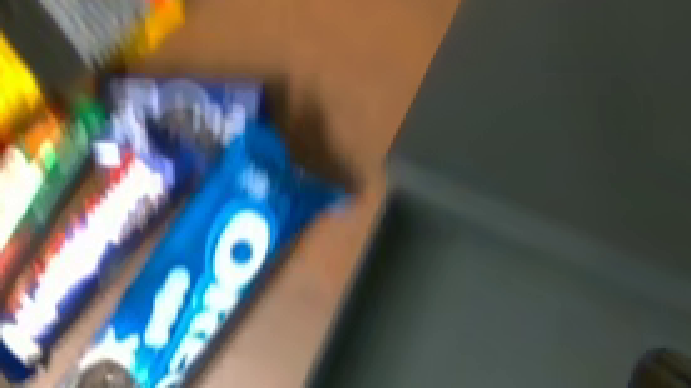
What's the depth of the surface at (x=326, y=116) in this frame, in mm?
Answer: 375 mm.
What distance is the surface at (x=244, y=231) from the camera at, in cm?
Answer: 33.2 cm.
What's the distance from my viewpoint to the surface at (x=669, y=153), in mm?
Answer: 304 mm.
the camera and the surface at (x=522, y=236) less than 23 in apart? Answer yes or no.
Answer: Yes.
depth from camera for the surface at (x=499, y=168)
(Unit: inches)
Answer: 11.5 in.
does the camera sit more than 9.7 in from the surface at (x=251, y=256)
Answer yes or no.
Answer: Yes.
